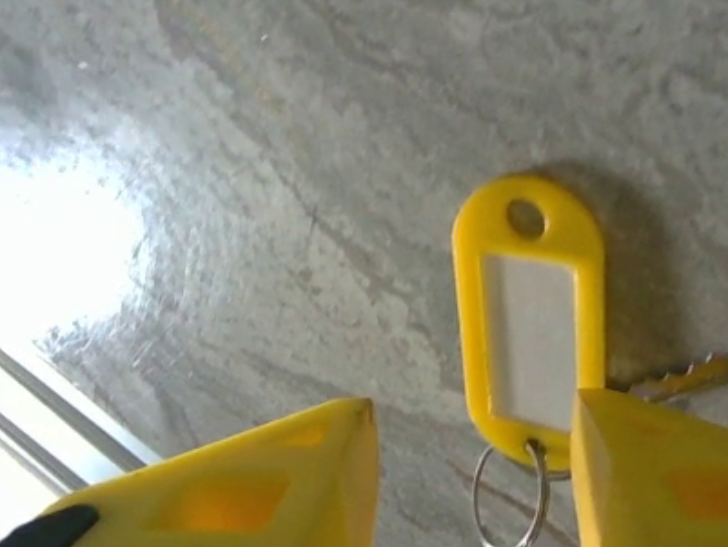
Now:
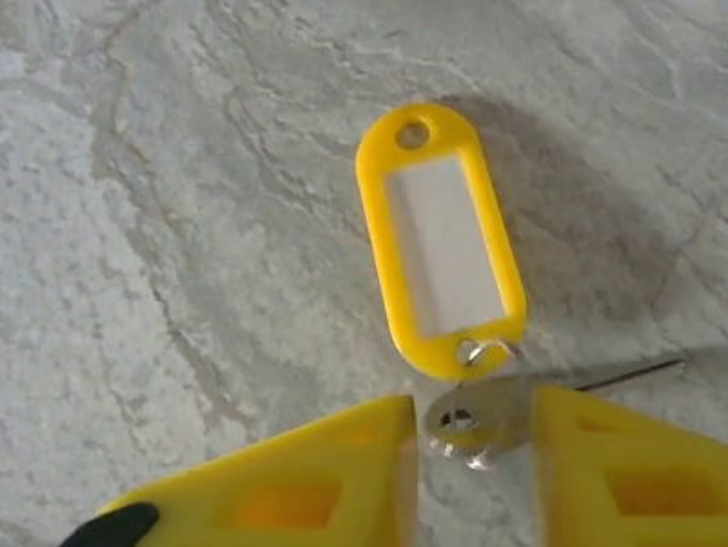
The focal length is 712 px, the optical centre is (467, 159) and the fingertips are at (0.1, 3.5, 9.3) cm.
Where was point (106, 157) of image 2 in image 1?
[177, 32]
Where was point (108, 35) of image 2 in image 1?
out of view
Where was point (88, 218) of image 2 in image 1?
[192, 103]
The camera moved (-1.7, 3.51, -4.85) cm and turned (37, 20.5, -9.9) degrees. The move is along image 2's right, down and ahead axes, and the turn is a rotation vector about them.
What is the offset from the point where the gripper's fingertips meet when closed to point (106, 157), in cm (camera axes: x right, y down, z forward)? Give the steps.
In image 1: (177, 32)
Lens distortion: small
With the camera's turn undone = (177, 32) rotated by (-37, -20.5, 9.9) degrees = (-251, 455)
Disparity in x = -251 - 106 = -357 px
Pixels from centre = -251 - 467 = -718 px
Depth = (focal length · move right - pixels from centre · move ahead) / disparity = (712 · (-1.7) - (-718) · (-4.85)) / (-357) = (-1210.4 - 3482.3) / (-357) = -4692.7 / (-357) = 13.1 cm
Right of the camera = (x - centre x) · depth / focal length = (106 - 467) · 13.1 / 712 = -6.6 cm
Down from the camera = (y - centre y) · depth / focal length = (157 - 159) · 13.1 / 712 = 0.0 cm
From the fingertips = (right, down, depth) - fingertips = (-6.6, 0.0, 13.1) - (0.1, 3.5, 9.3) = (-6.7, -3.5, 3.8) cm
If I closed now, would that point be between the fingertips? no
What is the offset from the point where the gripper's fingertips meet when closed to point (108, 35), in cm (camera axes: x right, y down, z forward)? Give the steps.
In image 1: out of view, so can't triangulate
Depth ≈ 13.9 cm
Right of the camera = (x - centre x) · depth / focal length = (108 - 467) · 13.9 / 712 = -7.0 cm
Down from the camera = (y - centre y) · depth / focal length = (35 - 159) · 13.9 / 712 = -2.4 cm
From the fingertips = (right, down, depth) - fingertips = (-7.0, -2.4, 13.9) - (0.1, 3.5, 9.3) = (-7.1, -5.9, 4.6) cm
If I closed now, would that point be between the fingertips? no
